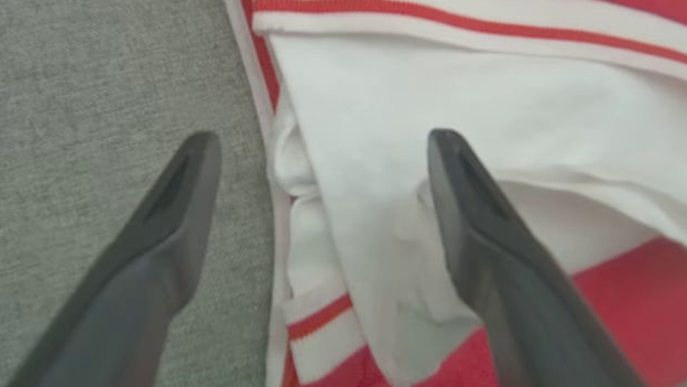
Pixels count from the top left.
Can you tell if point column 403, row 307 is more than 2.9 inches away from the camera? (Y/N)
Y.
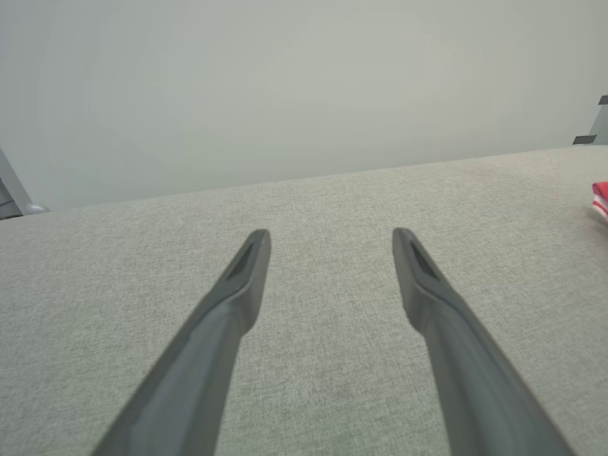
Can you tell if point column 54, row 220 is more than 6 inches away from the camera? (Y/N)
Y.
